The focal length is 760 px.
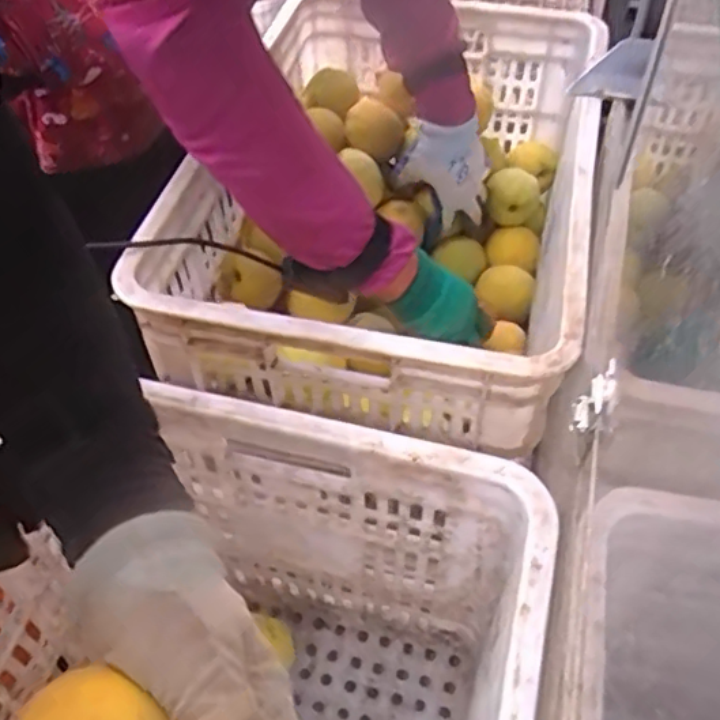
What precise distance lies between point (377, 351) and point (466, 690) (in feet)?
1.031

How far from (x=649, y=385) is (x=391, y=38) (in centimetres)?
43.6

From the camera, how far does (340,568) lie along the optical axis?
2.080 feet

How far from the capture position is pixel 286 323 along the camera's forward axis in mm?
560

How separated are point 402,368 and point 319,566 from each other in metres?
0.191

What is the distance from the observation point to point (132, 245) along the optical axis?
598 mm

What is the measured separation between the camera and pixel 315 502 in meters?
0.557

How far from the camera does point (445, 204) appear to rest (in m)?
0.853

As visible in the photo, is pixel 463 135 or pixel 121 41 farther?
pixel 463 135

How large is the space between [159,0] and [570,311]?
0.351 metres

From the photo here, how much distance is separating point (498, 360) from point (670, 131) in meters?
0.440

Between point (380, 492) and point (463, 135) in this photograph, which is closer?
point (380, 492)

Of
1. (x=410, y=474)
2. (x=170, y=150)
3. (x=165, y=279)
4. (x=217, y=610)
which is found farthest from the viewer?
(x=170, y=150)

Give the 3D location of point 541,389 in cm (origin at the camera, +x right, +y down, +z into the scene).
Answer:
(13.3, 2.2, 56.5)

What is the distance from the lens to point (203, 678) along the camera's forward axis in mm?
273

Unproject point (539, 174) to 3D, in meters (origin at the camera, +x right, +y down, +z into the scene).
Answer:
(0.217, -0.224, 0.929)

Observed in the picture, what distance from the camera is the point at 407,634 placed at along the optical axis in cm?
67.6

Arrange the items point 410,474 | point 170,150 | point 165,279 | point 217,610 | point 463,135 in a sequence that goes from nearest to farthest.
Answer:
point 217,610
point 410,474
point 165,279
point 170,150
point 463,135

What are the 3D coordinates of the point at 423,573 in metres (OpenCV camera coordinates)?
(0.050, 0.168, 0.603)

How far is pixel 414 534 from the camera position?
0.557 meters

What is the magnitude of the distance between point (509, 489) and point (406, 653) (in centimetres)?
26.8

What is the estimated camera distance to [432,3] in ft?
2.486

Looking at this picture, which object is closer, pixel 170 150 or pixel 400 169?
pixel 170 150
